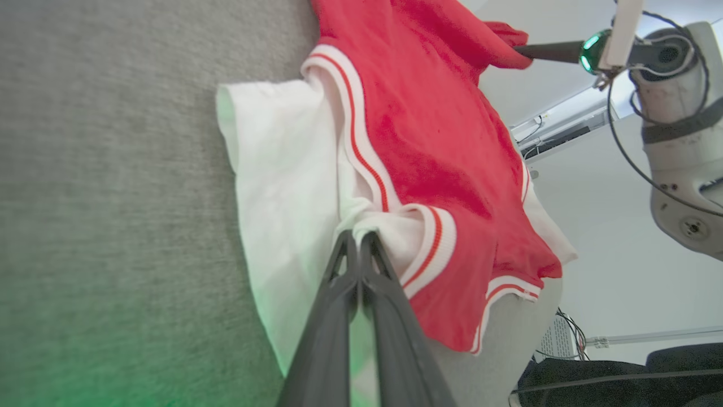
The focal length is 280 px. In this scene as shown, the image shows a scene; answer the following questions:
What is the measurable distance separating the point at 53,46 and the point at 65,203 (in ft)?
0.16

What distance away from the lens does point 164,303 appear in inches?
3.17

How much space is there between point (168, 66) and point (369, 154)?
3.51 inches

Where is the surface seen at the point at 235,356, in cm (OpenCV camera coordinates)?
(-4.1, 5.3, 9.1)

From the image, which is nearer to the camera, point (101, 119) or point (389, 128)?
point (101, 119)

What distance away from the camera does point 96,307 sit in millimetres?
70

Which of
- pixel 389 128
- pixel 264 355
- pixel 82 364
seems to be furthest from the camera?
pixel 389 128

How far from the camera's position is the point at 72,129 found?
7.5cm

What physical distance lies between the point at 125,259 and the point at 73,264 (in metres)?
0.01

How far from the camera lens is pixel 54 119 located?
0.07 metres

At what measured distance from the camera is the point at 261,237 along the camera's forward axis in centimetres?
9.6

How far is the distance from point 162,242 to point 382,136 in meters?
0.11

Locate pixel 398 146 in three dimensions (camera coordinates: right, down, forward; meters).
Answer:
(0.022, -0.028, 0.160)

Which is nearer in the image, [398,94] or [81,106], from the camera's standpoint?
[81,106]

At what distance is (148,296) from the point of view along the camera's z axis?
3.08 inches

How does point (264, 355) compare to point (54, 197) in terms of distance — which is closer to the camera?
point (54, 197)

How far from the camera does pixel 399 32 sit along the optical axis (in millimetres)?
221

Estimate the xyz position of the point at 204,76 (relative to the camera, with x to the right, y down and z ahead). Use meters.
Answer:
(-0.059, -0.045, 0.105)

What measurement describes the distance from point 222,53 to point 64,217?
8.1 cm

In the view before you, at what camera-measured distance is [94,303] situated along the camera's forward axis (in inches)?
2.76

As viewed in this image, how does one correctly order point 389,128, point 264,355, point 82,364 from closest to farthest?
point 82,364, point 264,355, point 389,128

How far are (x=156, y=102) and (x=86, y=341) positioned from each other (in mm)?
73

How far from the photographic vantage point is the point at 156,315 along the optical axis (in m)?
0.08
